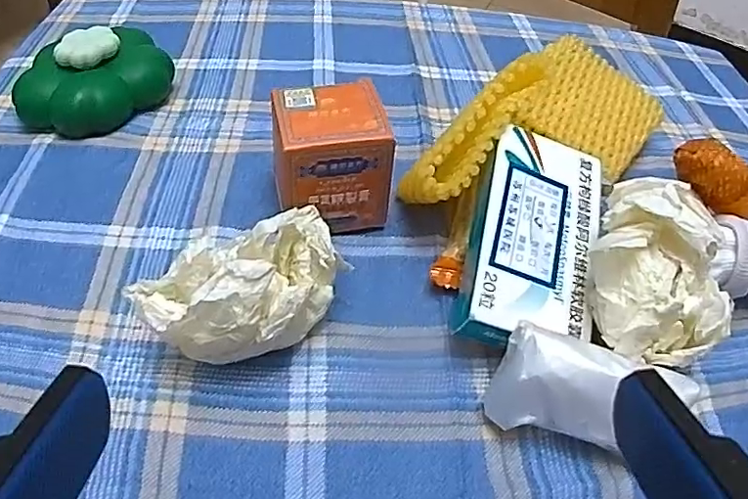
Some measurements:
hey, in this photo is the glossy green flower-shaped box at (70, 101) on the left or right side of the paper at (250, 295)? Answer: Left
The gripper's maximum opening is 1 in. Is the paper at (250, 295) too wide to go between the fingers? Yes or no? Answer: Yes
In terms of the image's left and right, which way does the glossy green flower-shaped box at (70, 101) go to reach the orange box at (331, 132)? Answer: Right
